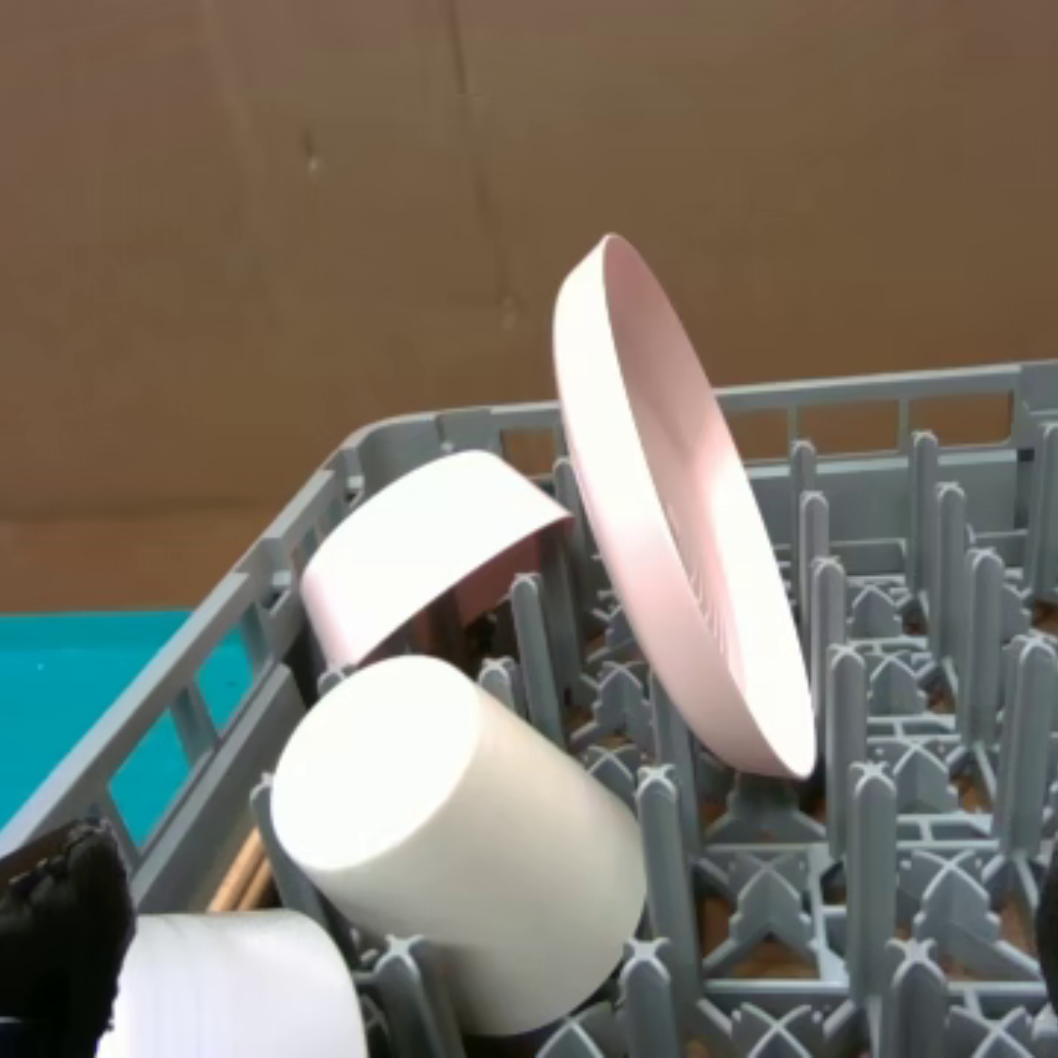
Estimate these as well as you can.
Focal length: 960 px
Question: Determine whether the cup is wider than 4.6 centimeters. Write 1 for yes and 0 for no.
Answer: 1

Question: Say how far the pinkish bowl near column 430, row 545 is from the cup near column 456, row 839. (Unit: cm)
Answer: 15.2 centimeters.

Question: Which lies at the greater depth: the pinkish bowl or the cup?
Answer: The pinkish bowl.

Question: How long is it, the cup? (Unit: cm)
Answer: 10.0 centimeters.

